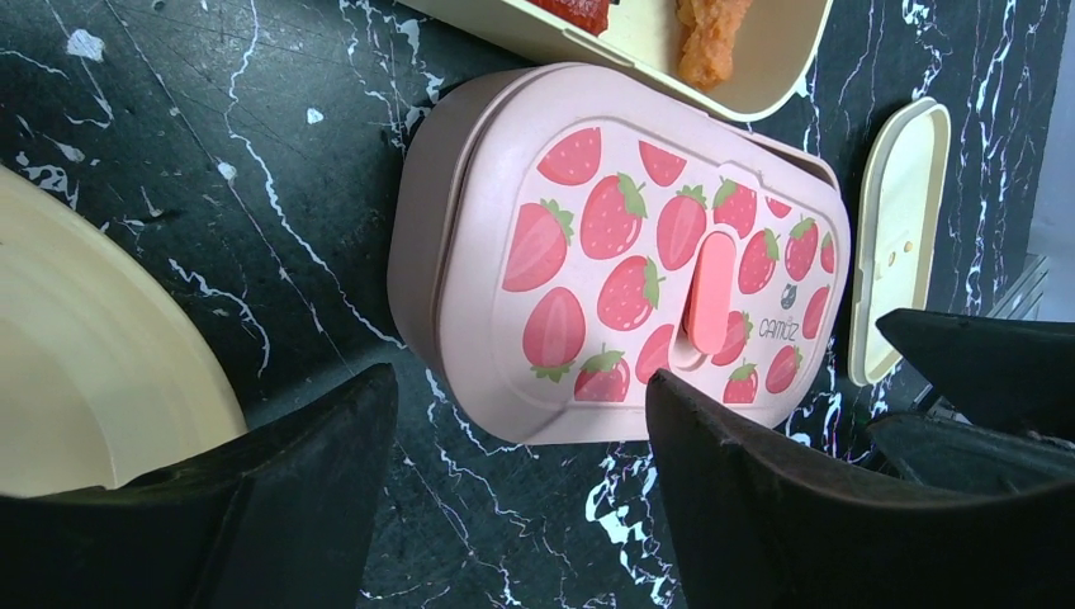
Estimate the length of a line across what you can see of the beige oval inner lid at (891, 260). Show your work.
Physical span ~ 18.7 cm
Opposite edges: (874, 382), (915, 102)
Apparent span = sqrt((915 - 874)**2 + (382 - 102)**2) = 283 px
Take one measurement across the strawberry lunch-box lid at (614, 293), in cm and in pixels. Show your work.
Physical span ~ 10.1 cm
Opposite edges: (592, 440), (645, 87)
Apparent span = sqrt((645 - 592)**2 + (440 - 87)**2) = 357 px
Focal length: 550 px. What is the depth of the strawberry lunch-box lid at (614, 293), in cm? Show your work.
Distance = focal length * physical span / apparent span = 550 * 10.1 / 357 = 15.6 cm
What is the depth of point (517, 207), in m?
0.130
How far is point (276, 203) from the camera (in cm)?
14.8
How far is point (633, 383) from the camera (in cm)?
17.0
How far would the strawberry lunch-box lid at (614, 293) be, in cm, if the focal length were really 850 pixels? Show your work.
Distance = focal length * physical span / apparent span = 850 * 10.1 / 357 = 24.0 cm
